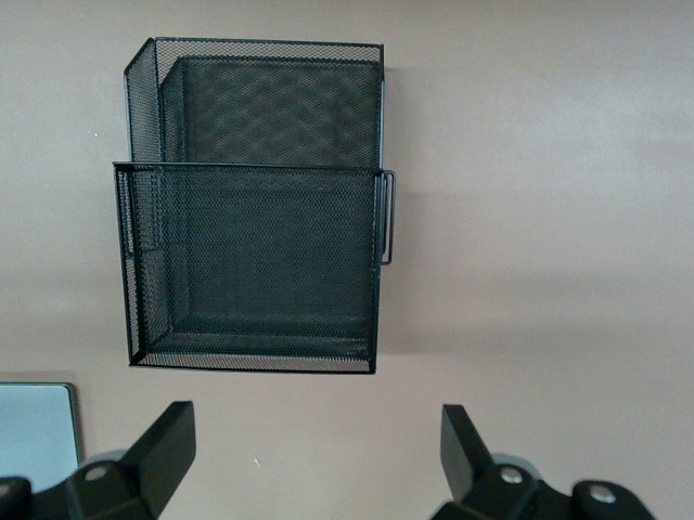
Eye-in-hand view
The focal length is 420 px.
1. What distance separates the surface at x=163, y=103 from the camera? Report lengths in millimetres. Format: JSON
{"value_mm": 459}
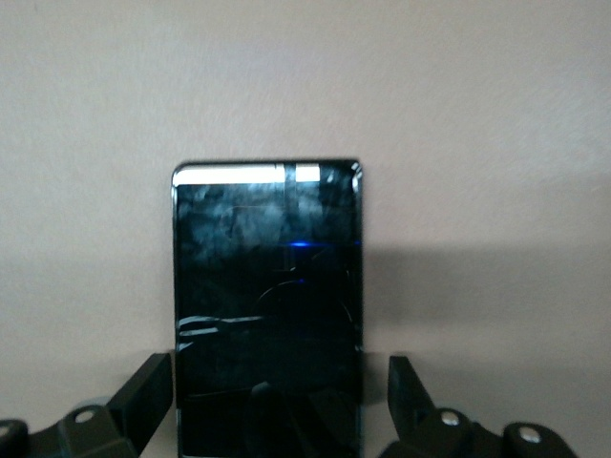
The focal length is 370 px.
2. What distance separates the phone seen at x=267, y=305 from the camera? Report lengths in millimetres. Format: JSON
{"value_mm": 140}
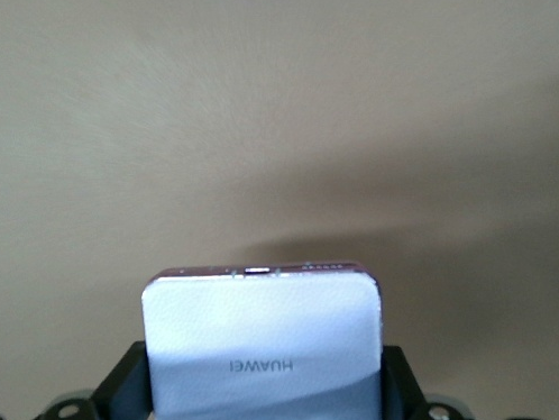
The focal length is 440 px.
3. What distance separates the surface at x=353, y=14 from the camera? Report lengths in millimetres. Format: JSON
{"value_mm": 201}
